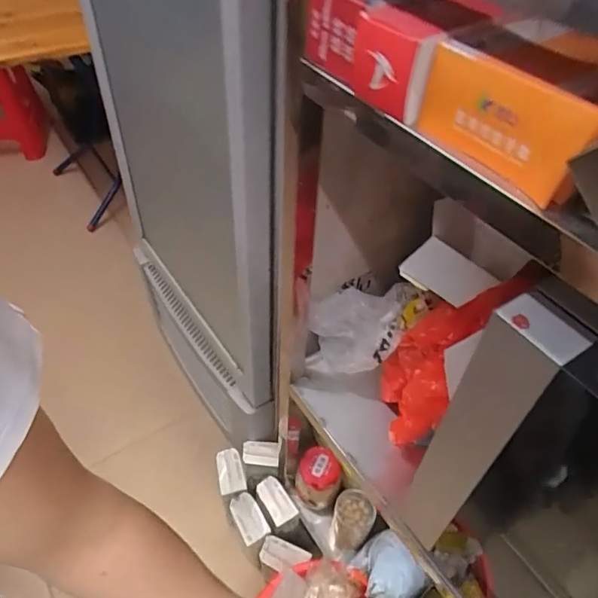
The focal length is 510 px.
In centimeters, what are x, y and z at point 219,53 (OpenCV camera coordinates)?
(-10.2, -31.5, 64.9)

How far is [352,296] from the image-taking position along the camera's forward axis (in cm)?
81.9

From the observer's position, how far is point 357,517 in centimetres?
106.0

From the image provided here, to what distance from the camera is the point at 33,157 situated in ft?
7.550

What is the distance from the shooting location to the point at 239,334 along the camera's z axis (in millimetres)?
1078

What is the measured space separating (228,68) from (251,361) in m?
0.605

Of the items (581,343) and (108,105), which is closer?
(581,343)

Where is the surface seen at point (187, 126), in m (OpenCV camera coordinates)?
(-0.207, -0.319, 0.935)

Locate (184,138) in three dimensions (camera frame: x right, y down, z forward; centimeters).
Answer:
(-21.9, -30.9, 97.0)

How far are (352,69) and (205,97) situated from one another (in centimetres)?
44.4

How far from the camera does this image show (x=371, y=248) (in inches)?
36.63

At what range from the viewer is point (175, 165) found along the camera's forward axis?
1.061 meters

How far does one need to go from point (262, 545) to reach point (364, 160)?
0.809 metres

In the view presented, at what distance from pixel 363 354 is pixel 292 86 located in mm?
409

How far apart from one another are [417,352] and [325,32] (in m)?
0.458

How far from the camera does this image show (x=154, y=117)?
1.039 m

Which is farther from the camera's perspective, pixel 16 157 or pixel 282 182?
pixel 16 157

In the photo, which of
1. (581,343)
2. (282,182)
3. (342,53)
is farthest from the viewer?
(282,182)

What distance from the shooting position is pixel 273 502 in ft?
3.683

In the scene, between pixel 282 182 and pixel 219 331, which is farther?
pixel 219 331

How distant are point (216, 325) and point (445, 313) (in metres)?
0.602

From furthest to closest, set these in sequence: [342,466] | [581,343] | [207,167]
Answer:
[342,466] > [207,167] > [581,343]

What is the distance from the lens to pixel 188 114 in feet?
2.952
